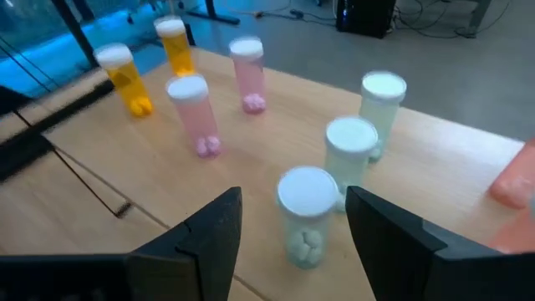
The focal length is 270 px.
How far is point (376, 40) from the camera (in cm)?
238.0
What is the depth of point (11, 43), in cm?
259.6
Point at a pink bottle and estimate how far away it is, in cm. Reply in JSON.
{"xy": [188, 87], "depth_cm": 17.9}
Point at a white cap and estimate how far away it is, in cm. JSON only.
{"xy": [307, 189], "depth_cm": 11.7}
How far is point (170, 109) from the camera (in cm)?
26.5
